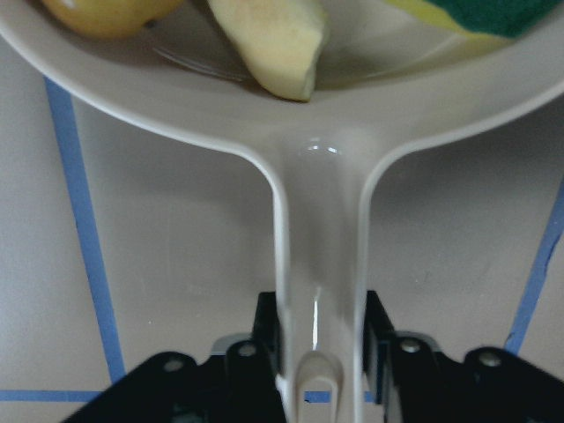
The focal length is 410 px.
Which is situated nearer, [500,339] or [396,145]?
[396,145]

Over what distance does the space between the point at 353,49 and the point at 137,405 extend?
0.499ft

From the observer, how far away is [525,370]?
0.10 metres

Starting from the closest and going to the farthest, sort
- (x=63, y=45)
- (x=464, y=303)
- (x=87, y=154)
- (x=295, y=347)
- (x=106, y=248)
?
(x=63, y=45), (x=295, y=347), (x=87, y=154), (x=106, y=248), (x=464, y=303)

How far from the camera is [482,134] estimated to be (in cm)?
19.0

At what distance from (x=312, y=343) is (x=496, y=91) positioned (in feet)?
0.36

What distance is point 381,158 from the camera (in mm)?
134

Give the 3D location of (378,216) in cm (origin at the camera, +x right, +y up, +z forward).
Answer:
(4.5, -0.3, 20.6)

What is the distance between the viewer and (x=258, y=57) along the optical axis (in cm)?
15.7

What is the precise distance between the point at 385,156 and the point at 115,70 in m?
0.10

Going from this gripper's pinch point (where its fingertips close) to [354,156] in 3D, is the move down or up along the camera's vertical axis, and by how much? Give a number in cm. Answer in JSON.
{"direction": "up", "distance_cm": 5.8}

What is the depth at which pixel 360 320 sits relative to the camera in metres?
0.14

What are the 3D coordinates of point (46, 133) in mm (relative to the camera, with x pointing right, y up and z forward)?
(-109, 34, 184)

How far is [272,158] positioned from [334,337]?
7.2 cm

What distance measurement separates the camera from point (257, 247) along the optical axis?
21.2cm

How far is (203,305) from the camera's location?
0.23 meters

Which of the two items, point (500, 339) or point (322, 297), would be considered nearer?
point (322, 297)

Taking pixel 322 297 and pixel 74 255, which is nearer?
pixel 322 297

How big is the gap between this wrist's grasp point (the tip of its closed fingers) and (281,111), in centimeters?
7.9

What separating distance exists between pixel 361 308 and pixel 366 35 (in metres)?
0.11

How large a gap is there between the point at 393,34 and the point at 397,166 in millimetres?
58

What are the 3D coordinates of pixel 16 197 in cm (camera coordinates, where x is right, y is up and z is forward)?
(-13.1, 0.6, 19.7)

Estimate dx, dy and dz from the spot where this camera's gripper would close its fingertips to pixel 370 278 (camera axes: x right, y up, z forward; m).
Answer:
(0.033, 0.002, 0.063)

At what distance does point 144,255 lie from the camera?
0.21 m

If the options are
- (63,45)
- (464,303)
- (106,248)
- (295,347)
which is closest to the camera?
(63,45)

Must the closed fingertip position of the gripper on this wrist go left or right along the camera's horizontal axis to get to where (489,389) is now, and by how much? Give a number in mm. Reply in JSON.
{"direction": "right", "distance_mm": 36}

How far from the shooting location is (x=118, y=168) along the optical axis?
0.19 metres
